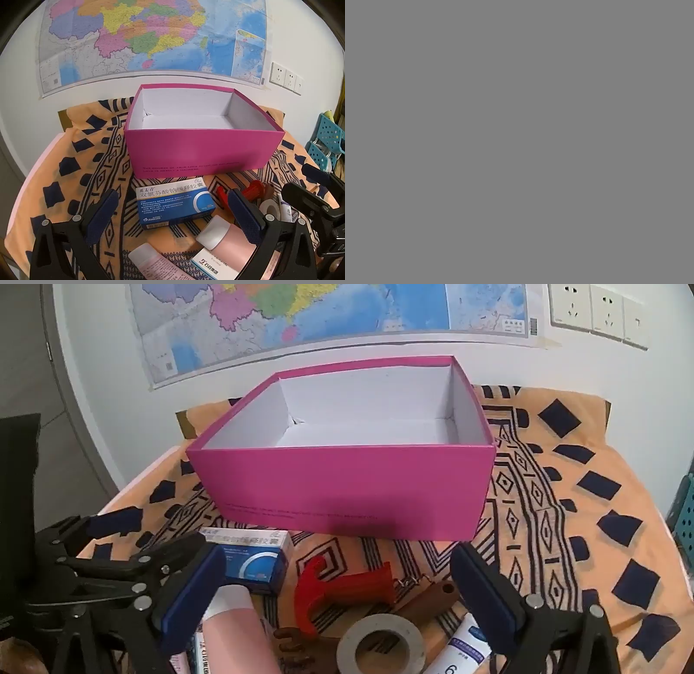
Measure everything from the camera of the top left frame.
camera-to-pixel [234, 236] distance - 11.6 centimeters
the blue medicine box at [174, 202] depth - 17.6 centimeters
range the pink box at [203, 148] to the blue medicine box at [174, 202] - 8.9 centimeters
camera-to-pixel [253, 142] distance - 19.9 centimeters
camera-to-pixel [191, 230] distance - 16.6 centimeters
Euclidean distance pixel [234, 236] to pixel [253, 142] - 15.5 centimeters
depth to pixel [162, 108] - 39.3 centimeters
estimated 3D distance, pixel [162, 108] to pixel [191, 230] - 34.0 centimeters
